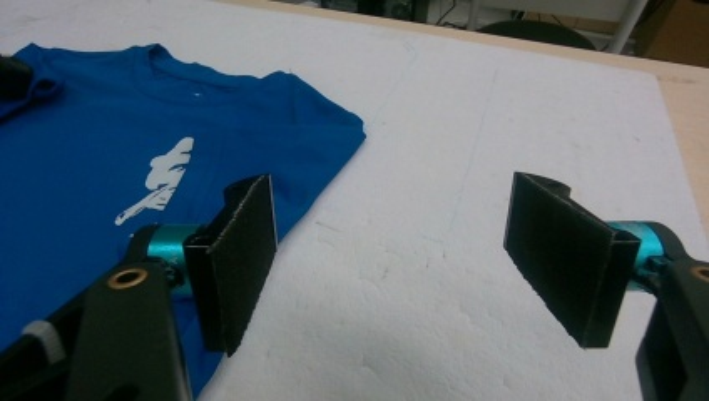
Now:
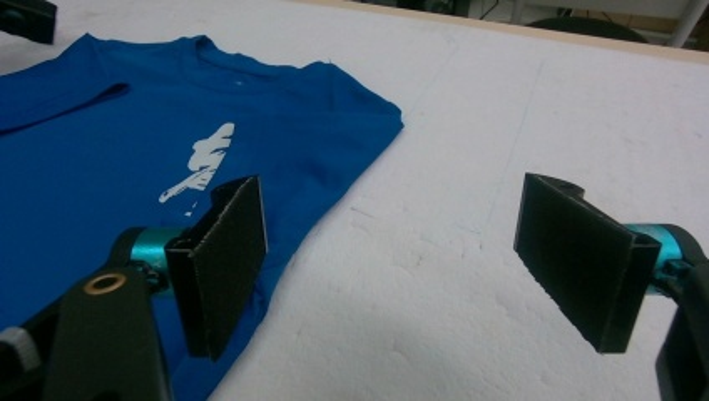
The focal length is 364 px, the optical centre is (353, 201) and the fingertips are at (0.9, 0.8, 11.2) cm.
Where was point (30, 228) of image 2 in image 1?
out of view
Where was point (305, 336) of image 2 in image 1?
[274, 358]
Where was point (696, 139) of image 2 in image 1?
[635, 143]
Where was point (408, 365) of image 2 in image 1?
[378, 379]
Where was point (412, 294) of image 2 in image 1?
[379, 308]
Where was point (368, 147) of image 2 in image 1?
[332, 159]
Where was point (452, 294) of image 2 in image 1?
[418, 305]
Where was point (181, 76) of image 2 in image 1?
[134, 87]
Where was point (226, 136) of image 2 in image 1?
[185, 151]
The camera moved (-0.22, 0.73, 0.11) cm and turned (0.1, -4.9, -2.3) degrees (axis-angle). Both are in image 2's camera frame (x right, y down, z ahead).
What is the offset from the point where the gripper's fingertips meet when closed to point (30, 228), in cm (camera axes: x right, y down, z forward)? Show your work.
Match in image 1: out of view, so can't triangulate
Depth ≈ 18.7 cm
Right of the camera = (x - centre x) × depth / focal length = (30 - 353) × 18.7 / 364 = -16.6 cm
Down from the camera = (y - centre y) × depth / focal length = (228 - 201) × 18.7 / 364 = 1.4 cm
Offset = (right, down, depth) - fingertips = (-16.6, 1.4, 18.7) - (0.9, 0.8, 11.2) = (-17.5, 0.6, 7.5) cm
If I closed now, would that point be between the fingertips? no
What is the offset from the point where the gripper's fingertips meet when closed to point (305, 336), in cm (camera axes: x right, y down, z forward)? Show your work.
Match in image 1: (274, 358)
Lens distortion: small
Without the rotation = (274, 358) rotated by (-0.1, 4.9, 2.3) degrees = (300, 354)
Disparity in y = 354 - 336 = 18 px
Pixels from centre = 354 - 201 = 153 px
Depth = (focal length × move down - pixels from centre × move ahead) / disparity = (364 × 0.73 - 153 × 0.11) / 18 = (265.72 - 16.83) / 18 = 248.89 / 18 = 13.8 cm
Right of the camera = (x - centre x) × depth / focal length = (305 - 353) × 13.8 / 364 = -1.8 cm
Down from the camera = (y - centre y) × depth / focal length = (336 - 201) × 13.8 / 364 = 5.1 cm
Offset = (right, down, depth) - fingertips = (-1.8, 5.1, 13.8) - (0.9, 0.8, 11.2) = (-2.7, 4.3, 2.6) cm
If I closed now, would that point be between the fingertips? no
